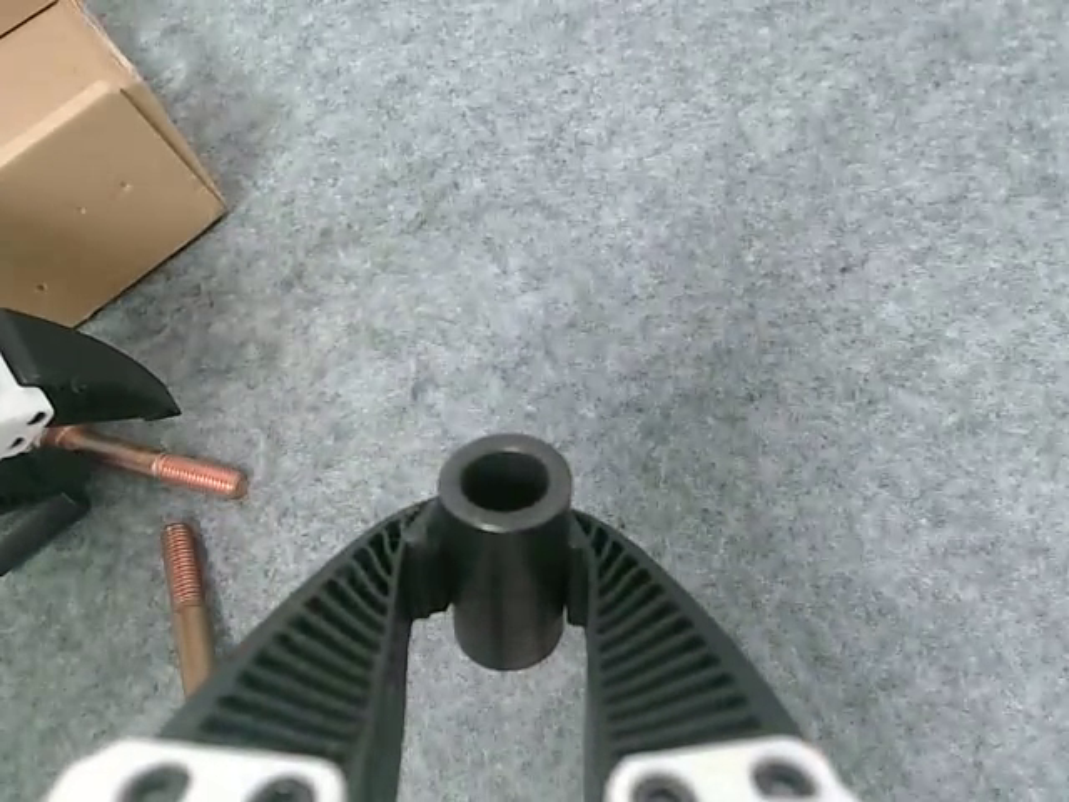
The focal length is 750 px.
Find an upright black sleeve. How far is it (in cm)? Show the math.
Position in the image: (505, 560)
Edge pixels: (408, 546), (569, 556)
Size in the image = √((569 − 408)² + (556 − 546)²) = 161 px
True size ≈ 2.4 cm
Distance from the camera = focal length × true size ÷ size in the image = 750 × 2.4 ÷ 161 = 11.2 cm
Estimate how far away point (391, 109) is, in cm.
30.5
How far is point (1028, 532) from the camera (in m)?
0.209
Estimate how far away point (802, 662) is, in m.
0.204
